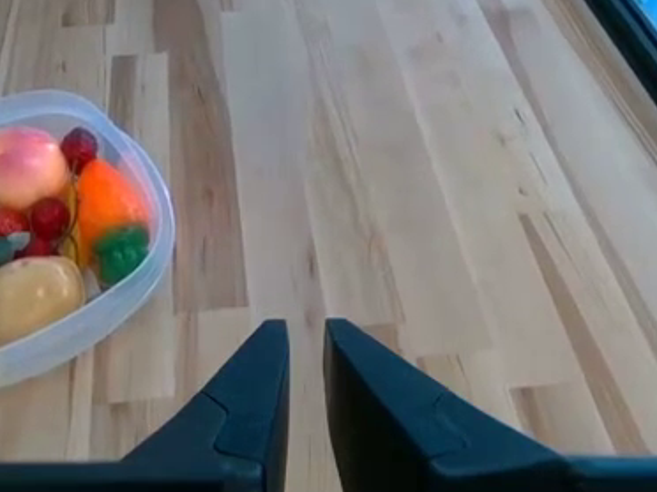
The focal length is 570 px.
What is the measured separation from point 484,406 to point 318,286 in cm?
11.0

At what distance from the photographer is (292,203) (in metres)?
0.37

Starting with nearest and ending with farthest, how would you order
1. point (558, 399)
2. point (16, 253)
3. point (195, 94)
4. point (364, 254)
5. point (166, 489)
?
point (166, 489) → point (16, 253) → point (558, 399) → point (364, 254) → point (195, 94)

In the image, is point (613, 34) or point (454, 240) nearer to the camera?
point (454, 240)

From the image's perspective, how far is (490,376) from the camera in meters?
0.32

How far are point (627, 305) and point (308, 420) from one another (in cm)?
20.3

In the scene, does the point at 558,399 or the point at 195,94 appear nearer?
the point at 558,399

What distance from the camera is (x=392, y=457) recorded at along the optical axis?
0.225ft

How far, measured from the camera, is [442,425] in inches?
2.67

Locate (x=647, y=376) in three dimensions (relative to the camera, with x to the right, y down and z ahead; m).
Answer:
(0.172, 0.071, 0.336)

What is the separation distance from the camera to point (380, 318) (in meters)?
0.33

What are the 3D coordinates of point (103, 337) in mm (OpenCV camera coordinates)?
(-119, 49, 290)

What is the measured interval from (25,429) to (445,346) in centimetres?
22.8

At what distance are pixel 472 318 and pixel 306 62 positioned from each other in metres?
0.24

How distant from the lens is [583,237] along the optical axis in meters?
0.39

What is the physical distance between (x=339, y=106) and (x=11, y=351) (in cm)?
28.3

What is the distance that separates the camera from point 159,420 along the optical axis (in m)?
0.28

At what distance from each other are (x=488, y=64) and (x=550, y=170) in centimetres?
11.4

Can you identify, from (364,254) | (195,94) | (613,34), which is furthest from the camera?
(613,34)

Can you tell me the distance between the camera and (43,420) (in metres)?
0.28

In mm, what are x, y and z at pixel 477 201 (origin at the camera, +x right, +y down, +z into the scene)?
(96, -29, 392)

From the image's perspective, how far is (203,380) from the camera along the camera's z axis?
0.30 m

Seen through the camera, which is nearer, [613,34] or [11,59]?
[11,59]
